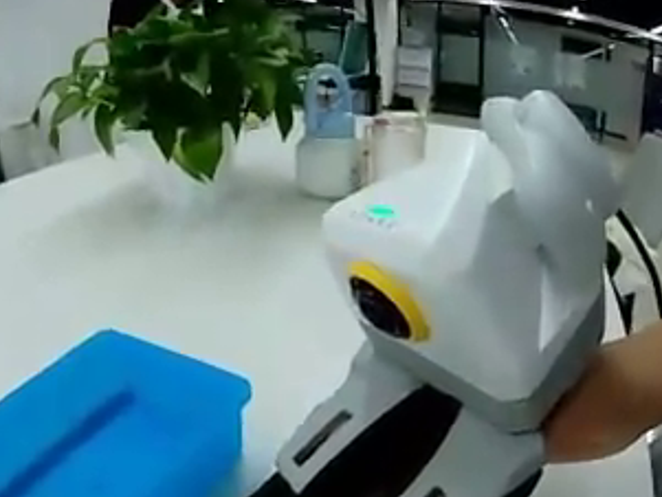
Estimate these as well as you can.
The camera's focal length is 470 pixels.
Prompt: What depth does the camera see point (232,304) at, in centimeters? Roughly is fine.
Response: I'd estimate 43 cm.

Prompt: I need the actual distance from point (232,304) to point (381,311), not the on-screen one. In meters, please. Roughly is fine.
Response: Best guess: 0.33 m.

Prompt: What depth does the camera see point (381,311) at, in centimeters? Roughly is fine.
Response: Roughly 12 cm from the viewpoint.

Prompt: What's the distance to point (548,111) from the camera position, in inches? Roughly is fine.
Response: The camera is 4 in from point (548,111).

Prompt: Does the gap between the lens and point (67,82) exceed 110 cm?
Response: No.

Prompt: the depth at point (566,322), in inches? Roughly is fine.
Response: About 4 in from the camera.

